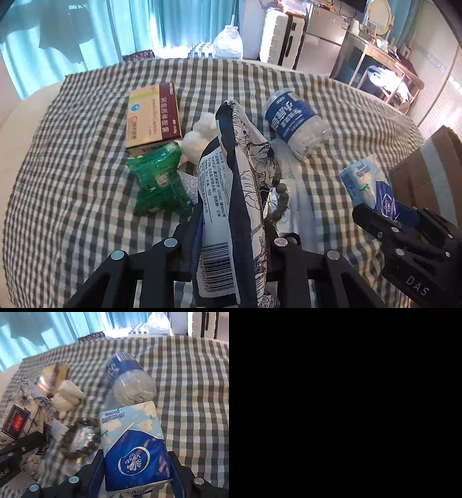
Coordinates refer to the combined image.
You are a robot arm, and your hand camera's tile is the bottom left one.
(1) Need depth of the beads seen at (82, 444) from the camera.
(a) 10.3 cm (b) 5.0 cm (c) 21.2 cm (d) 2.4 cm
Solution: c
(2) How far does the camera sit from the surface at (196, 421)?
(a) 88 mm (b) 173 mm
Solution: b
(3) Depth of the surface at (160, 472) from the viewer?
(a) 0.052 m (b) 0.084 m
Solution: b
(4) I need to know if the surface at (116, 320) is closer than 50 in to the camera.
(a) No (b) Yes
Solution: a
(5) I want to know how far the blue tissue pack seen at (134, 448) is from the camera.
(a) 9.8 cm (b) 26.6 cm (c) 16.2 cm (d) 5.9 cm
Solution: a
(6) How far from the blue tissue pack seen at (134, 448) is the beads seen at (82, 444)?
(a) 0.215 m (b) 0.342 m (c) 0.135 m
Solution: c
